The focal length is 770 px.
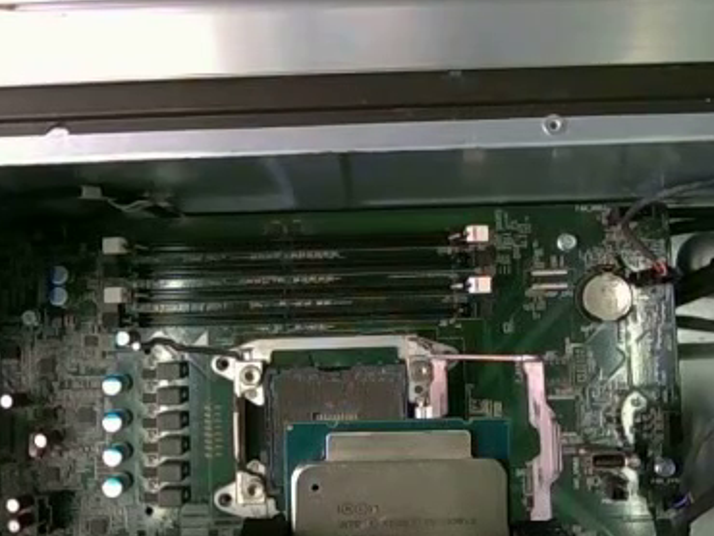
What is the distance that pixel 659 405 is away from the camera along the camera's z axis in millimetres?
317

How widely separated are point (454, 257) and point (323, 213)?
0.191ft

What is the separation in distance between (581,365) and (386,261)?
3.63 inches

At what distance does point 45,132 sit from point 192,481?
0.608 feet

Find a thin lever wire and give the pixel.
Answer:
(483,357)

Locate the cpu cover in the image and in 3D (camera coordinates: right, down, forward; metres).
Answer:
(539, 434), at (0.075, 0.069, 0.316)

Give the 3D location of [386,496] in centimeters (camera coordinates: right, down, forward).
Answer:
(0.6, 4.4, 14.8)

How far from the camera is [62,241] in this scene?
326 mm

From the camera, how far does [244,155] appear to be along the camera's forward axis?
177mm

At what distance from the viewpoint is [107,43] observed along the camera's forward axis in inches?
13.81

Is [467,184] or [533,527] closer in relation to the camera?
[533,527]

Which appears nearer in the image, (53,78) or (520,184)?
(520,184)

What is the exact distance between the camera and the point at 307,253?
32.2 cm

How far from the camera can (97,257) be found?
325 mm

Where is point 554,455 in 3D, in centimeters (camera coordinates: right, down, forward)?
(8.1, 7.7, 31.3)

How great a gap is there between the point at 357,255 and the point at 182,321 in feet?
0.259

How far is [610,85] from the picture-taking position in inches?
6.90

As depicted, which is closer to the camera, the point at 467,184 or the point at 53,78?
the point at 467,184

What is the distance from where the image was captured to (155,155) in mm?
178
